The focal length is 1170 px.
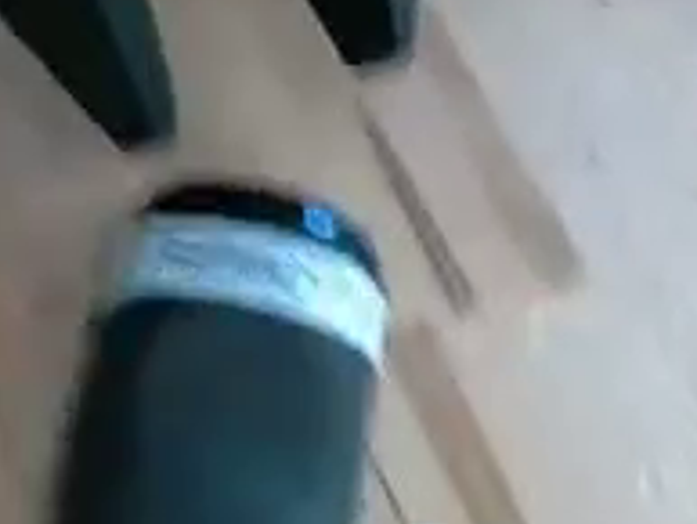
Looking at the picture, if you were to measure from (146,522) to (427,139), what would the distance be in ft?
0.397

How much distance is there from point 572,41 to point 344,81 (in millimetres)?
58

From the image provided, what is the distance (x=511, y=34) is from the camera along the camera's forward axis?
0.898ft

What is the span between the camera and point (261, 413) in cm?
16.2

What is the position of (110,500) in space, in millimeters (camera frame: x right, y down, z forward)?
(-32, 32, 153)

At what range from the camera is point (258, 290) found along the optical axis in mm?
170

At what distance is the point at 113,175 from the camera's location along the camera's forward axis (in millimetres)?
216

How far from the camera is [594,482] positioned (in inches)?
8.37

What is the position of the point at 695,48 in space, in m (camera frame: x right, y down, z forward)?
(0.071, -0.045, 0.287)

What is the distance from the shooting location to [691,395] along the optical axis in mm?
230

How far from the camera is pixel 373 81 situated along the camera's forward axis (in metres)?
0.254

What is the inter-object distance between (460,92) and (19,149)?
94mm

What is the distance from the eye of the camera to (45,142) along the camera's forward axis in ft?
0.711

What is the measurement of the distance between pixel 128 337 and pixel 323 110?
0.085 metres

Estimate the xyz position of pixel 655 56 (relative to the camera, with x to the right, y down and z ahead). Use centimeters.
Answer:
(6.2, -4.3, 28.2)

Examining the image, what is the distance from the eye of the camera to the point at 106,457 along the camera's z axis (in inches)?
6.18
